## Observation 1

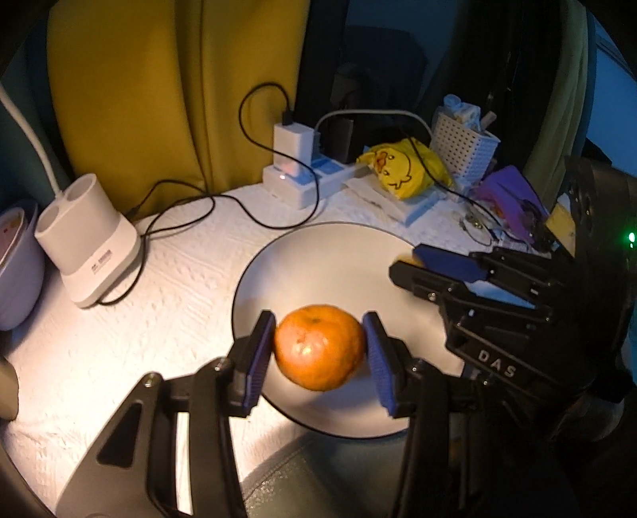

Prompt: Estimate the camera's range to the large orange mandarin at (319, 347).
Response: 8.7 cm

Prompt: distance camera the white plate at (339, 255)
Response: 21.8 cm

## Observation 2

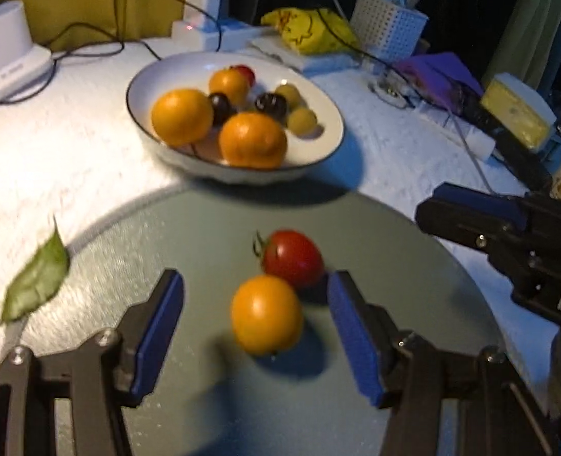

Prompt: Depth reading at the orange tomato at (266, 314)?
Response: 12.9 cm

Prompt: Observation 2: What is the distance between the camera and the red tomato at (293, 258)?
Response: 15.6 cm

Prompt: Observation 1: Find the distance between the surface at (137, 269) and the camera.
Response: 18.9 cm

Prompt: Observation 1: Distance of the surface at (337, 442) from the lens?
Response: 12.3 cm

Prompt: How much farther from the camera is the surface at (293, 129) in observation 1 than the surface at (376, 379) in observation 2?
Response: 17.2 cm

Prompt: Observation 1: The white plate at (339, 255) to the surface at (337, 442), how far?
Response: 15.4 cm

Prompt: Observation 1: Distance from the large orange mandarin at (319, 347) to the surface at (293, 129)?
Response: 23.7 cm

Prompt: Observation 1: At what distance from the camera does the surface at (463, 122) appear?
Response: 29.8 cm

